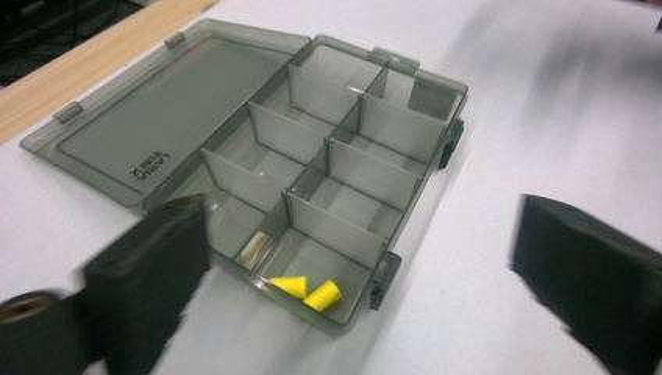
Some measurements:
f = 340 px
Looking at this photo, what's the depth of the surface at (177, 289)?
71 millimetres
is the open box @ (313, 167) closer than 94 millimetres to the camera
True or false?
False
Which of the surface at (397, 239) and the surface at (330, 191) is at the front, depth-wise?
The surface at (397, 239)
